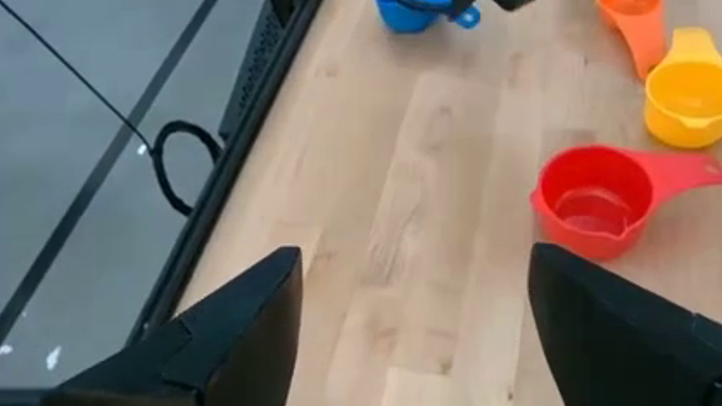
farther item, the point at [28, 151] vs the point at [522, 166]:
The point at [28, 151]
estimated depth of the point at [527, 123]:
21 inches
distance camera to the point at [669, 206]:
18 inches
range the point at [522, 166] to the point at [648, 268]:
6 inches
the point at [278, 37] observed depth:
28 inches
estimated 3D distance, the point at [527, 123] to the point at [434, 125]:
4 inches
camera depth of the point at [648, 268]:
17 inches
